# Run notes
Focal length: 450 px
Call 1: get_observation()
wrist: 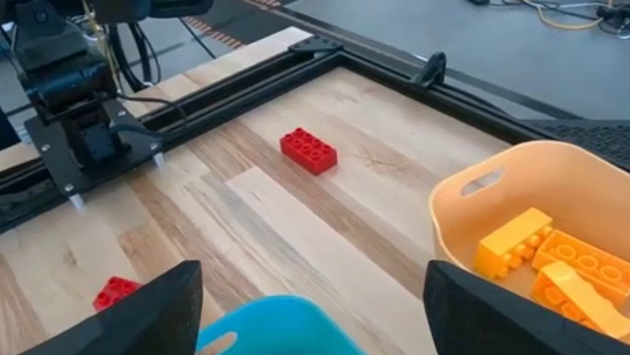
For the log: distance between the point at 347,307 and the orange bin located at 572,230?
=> 7.9 in
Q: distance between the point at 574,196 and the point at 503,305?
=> 13.8 in
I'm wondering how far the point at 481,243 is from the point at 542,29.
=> 102.6 in
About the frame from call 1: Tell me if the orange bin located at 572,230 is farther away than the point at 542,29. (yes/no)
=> no
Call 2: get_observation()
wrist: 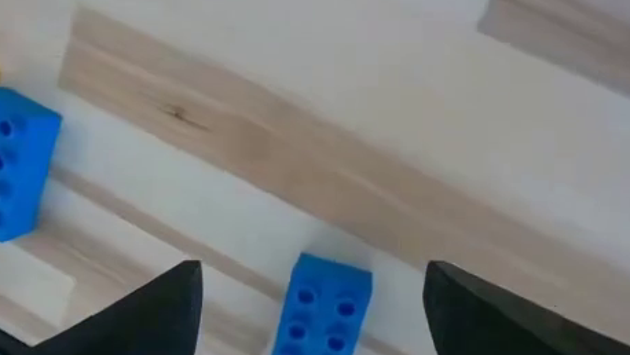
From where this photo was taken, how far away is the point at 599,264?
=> 7.1 in
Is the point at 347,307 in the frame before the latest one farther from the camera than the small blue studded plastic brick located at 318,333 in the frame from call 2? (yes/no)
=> yes
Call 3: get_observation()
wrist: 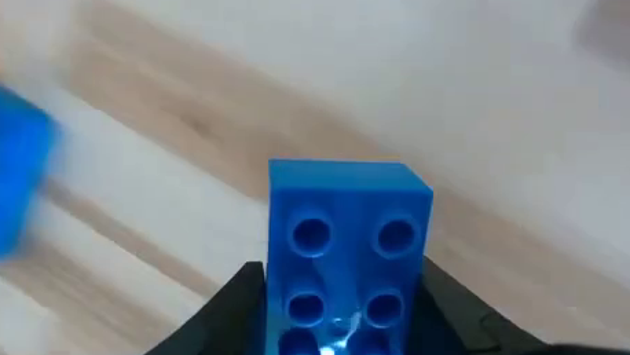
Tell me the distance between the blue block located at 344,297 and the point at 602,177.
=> 4.0 in
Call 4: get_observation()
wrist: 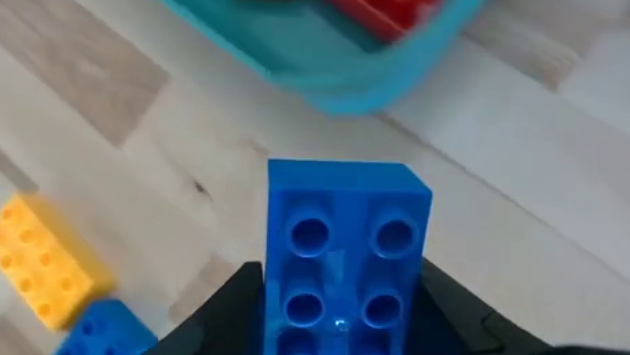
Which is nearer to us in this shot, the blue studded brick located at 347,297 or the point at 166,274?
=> the blue studded brick located at 347,297
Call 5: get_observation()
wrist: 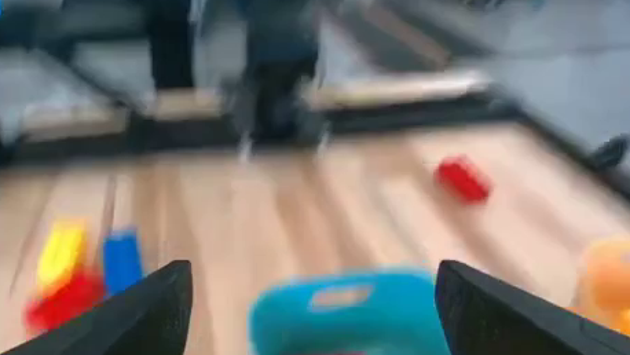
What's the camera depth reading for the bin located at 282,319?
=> 12.3 in
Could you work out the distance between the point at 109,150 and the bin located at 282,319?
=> 14.1 in
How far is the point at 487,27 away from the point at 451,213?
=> 148.9 in
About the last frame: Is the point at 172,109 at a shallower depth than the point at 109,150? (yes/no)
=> no
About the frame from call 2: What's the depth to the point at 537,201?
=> 7.0 in
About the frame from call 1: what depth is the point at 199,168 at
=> 20.5 in
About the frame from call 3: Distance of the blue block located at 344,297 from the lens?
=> 3.7 in
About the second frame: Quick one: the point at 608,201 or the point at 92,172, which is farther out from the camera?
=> the point at 92,172
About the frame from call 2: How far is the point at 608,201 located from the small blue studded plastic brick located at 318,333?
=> 4.7 in
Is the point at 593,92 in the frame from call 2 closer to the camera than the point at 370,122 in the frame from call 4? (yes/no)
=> yes
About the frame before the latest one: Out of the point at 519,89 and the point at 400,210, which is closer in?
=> the point at 400,210
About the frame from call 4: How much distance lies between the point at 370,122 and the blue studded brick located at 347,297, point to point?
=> 4.5 in
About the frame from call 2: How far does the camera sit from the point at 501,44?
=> 6.6 in
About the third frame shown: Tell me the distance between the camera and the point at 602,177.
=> 5.7 in
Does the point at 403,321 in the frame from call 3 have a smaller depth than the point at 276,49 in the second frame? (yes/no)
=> yes
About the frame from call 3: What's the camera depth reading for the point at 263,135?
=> 6.1 in
